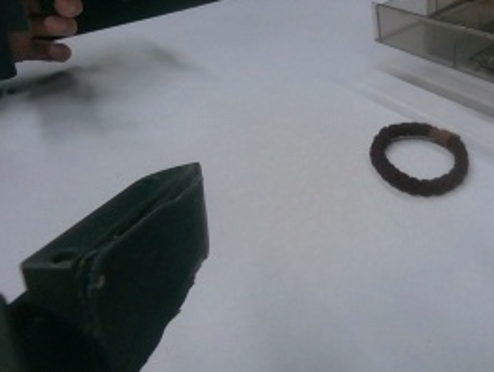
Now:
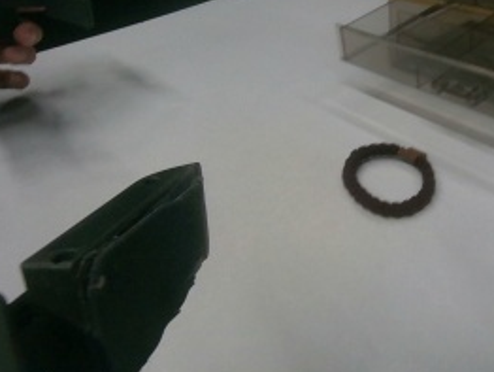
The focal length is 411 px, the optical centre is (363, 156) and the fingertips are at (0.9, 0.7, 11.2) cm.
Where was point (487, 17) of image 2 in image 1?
out of view
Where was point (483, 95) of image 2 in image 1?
out of view
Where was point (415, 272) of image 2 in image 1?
[443, 250]
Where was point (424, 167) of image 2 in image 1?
[457, 148]
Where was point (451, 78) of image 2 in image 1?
[491, 55]
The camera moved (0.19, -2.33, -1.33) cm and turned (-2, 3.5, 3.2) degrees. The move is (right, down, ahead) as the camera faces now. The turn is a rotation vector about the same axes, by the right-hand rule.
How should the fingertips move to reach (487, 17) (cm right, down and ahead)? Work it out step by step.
Match in image 1: out of view, so can't triangulate
Depth by eye ≈ 29.6 cm
Right of the camera = (x - centre x) × depth / focal length = (487 - 363) × 29.6 / 411 = 8.9 cm
Down from the camera = (y - centre y) × depth / focal length = (17 - 156) × 29.6 / 411 = -10.0 cm
Offset = (right, down, depth) - fingertips = (8.9, -10.0, 29.6) - (0.9, 0.7, 11.2) = (8.0, -10.7, 18.4) cm
Between the fingers? no
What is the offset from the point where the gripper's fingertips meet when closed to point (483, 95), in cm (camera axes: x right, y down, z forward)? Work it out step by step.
Match in image 1: out of view, so can't triangulate
Depth by eye ≈ 24.4 cm
Right of the camera = (x - centre x) × depth / focal length = (483 - 363) × 24.4 / 411 = 7.1 cm
Down from the camera = (y - centre y) × depth / focal length = (95 - 156) × 24.4 / 411 = -3.6 cm
Offset = (right, down, depth) - fingertips = (7.1, -3.6, 24.4) - (0.9, 0.7, 11.2) = (6.2, -4.3, 13.2) cm
Between the fingers? no
